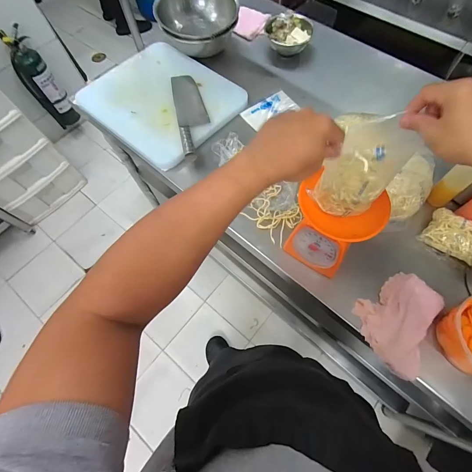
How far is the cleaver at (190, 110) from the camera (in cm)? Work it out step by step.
Endpoints: (177, 76), (192, 154)
Actual size ≈ 21.8 cm
Apparent size = sqrt((192 - 177)^2 + (154 - 76)^2) = 79 px
Focal length ≈ 270 px
Depth = focal length * actual size / apparent size = 270 * 21.8 / 79 = 74.5 cm
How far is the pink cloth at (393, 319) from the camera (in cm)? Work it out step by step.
Endpoints: (354, 306), (419, 371)
Actual size ≈ 18.2 cm
Apparent size = sqrt((419 - 354)^2 + (371 - 306)^2) = 92 px
Depth = focal length * actual size / apparent size = 270 * 18.2 / 92 = 53.4 cm
